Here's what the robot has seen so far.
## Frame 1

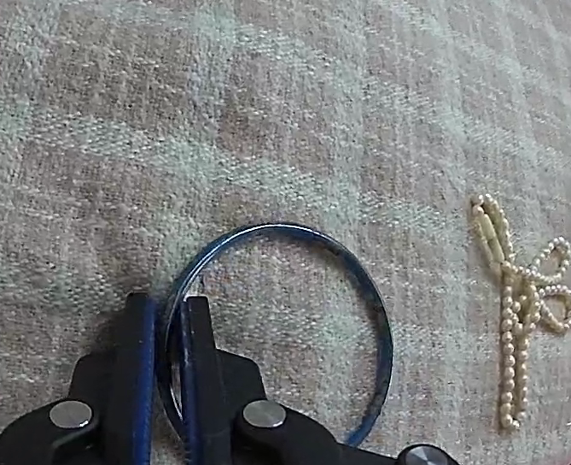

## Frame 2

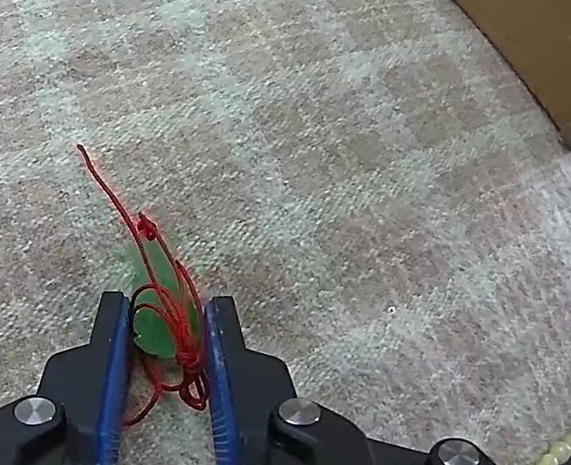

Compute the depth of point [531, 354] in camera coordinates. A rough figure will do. about 16 centimeters
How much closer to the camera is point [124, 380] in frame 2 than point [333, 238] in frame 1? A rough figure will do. 6 centimeters
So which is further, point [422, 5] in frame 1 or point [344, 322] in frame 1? point [422, 5] in frame 1
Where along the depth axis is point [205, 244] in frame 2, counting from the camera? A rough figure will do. about 14 centimeters
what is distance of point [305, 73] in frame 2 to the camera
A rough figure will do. about 17 centimeters
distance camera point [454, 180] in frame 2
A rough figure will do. about 17 centimeters
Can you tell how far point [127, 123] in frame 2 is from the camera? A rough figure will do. about 14 centimeters
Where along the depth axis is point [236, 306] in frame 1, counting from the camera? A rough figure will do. about 13 centimeters
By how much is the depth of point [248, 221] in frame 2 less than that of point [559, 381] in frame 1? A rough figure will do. 5 centimeters
